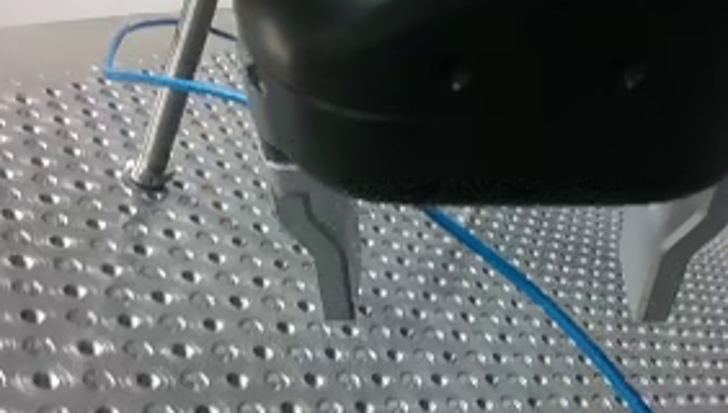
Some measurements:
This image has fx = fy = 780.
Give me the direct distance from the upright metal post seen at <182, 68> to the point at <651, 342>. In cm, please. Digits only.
28.0
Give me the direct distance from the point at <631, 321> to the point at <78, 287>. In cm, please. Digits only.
29.6
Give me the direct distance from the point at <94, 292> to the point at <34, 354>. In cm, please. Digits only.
3.8
